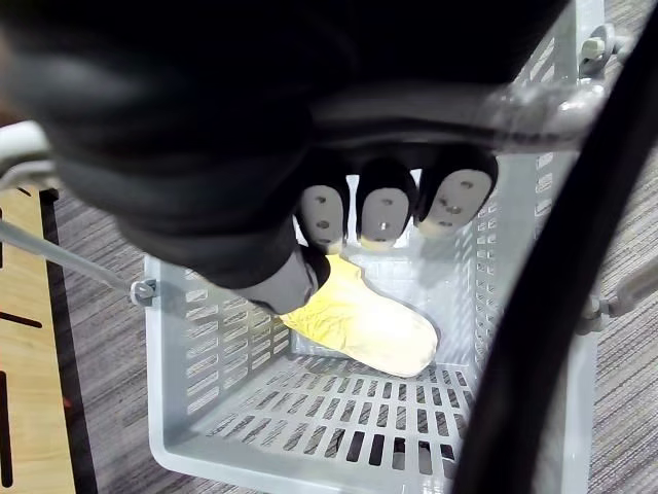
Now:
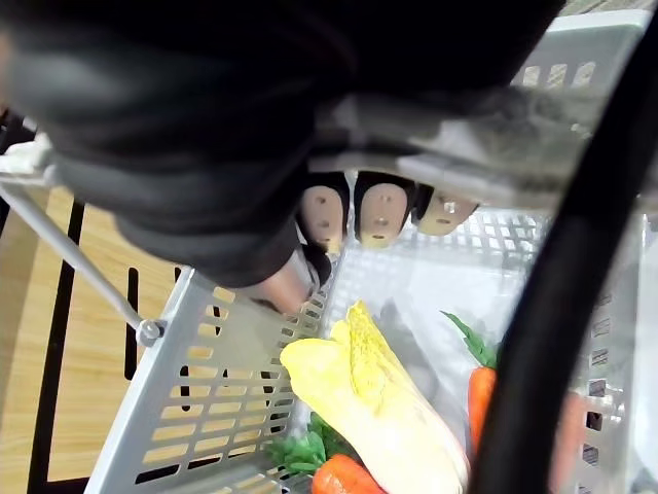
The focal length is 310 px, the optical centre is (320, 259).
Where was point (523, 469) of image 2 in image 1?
on the gripper
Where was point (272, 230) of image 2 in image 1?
on the gripper
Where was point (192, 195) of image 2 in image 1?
on the gripper
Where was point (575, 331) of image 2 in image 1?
on the gripper
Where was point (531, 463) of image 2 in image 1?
on the gripper
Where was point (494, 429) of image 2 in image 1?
on the gripper
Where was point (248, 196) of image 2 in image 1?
on the gripper
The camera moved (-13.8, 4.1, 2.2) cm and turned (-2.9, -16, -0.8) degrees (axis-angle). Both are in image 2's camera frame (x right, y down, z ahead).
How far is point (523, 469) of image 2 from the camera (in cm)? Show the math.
Same point in image 1: it moves with the camera, so can't triangulate
Estimated depth ≈ 6.3 cm
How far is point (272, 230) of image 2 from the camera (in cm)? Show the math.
Same point in image 1: it moves with the camera, so can't triangulate
Estimated depth ≈ 7.4 cm
